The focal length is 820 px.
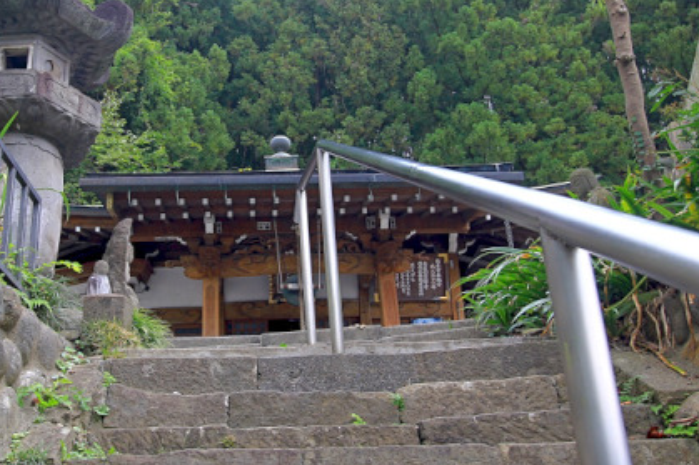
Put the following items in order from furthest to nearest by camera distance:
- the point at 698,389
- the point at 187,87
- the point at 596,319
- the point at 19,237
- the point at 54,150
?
the point at 187,87 > the point at 54,150 > the point at 19,237 > the point at 698,389 > the point at 596,319

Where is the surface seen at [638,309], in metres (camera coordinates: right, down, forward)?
(1.16, 0.31, 3.48)

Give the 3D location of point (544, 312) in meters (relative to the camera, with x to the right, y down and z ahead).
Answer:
(0.88, 0.36, 3.87)

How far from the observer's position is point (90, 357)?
3519 mm

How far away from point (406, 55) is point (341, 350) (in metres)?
12.7

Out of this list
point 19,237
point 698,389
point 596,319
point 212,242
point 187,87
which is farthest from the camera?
point 187,87

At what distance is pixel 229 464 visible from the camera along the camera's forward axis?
251cm

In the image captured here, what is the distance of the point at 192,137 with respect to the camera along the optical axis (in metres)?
14.2

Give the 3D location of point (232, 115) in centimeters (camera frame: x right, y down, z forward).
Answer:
(-220, -220, 1514)

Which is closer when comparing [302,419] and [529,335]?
[302,419]

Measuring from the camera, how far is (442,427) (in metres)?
2.78

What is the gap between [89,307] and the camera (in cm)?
376

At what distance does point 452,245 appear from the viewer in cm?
878

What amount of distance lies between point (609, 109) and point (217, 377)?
12084mm

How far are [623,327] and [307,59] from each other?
1273cm

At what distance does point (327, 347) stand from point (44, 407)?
1.28 m

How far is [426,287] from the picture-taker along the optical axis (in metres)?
9.10

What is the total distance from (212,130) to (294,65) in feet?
7.28

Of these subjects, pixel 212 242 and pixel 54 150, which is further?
pixel 212 242

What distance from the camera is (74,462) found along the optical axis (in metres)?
2.53

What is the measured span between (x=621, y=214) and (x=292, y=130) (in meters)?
14.1

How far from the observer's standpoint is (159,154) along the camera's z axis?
1277 centimetres
